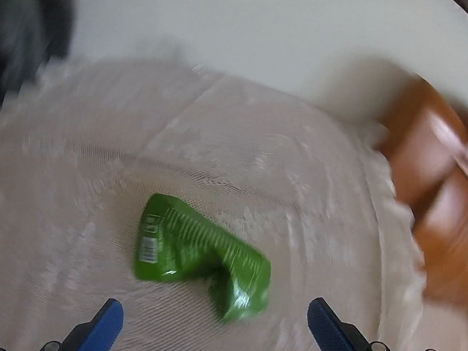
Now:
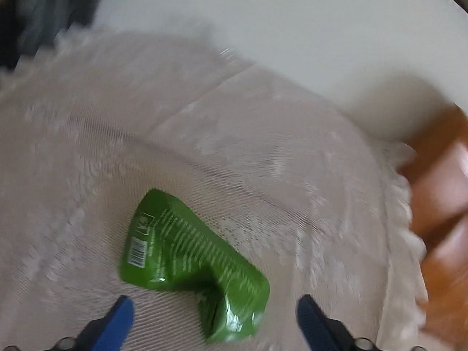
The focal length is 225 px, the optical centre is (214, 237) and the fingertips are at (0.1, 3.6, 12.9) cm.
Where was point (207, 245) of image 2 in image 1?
[209, 233]
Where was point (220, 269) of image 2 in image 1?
[223, 251]
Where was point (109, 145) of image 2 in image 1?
[107, 165]
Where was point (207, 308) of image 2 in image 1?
[218, 292]
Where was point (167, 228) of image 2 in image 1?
[173, 223]
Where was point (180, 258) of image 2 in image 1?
[187, 247]
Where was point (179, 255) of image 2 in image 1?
[186, 244]
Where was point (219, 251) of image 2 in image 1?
[220, 237]
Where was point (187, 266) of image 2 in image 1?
[194, 254]
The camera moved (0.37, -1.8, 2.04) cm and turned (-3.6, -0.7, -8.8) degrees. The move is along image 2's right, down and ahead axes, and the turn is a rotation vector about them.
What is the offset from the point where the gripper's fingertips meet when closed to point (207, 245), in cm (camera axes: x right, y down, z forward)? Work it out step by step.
Same point in image 1: (209, 233)
Lens distortion: small
Corrected for the turn = (209, 233) rotated by (3.6, 0.7, 8.8) degrees = (213, 218)
Parallax in y = 218 - 245 = -27 px
Pixels from centre = 218 - 237 = -19 px
Depth = (focal length * move down - pixels from centre * move ahead) / parallax = (225 * (-1.8) - (-19) * 2.04) / (-27) = (-405 - (-38.76)) / (-27) = -366.24 / (-27) = 13.6 cm
Right of the camera = (x - centre x) * depth / focal length = (207 - 214) * 13.6 / 225 = -0.4 cm
Down from the camera = (y - centre y) * depth / focal length = (245 - 237) * 13.6 / 225 = 0.5 cm
From the fingertips = (right, down, depth) - fingertips = (-0.4, 0.5, 13.6) - (0.1, 3.6, 12.9) = (-0.5, -3.1, 0.7) cm
Between the fingers? no
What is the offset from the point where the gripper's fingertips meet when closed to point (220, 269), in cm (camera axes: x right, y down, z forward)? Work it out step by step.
Same point in image 1: (223, 251)
Lens distortion: small
Corrected for the turn = (223, 251) rotated by (3.6, 0.7, 8.8) degrees = (225, 238)
Parallax in y = 238 - 269 = -31 px
Pixels from centre = 238 - 237 = 1 px
Depth = (focal length * move down - pixels from centre * move ahead) / parallax = (225 * (-1.8) - 1 * 2.04) / (-31) = (-405 - 2.04) / (-31) = -407.04 / (-31) = 13.1 cm
Right of the camera = (x - centre x) * depth / focal length = (220 - 214) * 13.1 / 225 = 0.3 cm
Down from the camera = (y - centre y) * depth / focal length = (269 - 237) * 13.1 / 225 = 1.9 cm
From the fingertips = (right, down, depth) - fingertips = (0.3, 1.9, 13.1) - (0.1, 3.6, 12.9) = (0.2, -1.7, 0.2) cm
Between the fingers? maybe
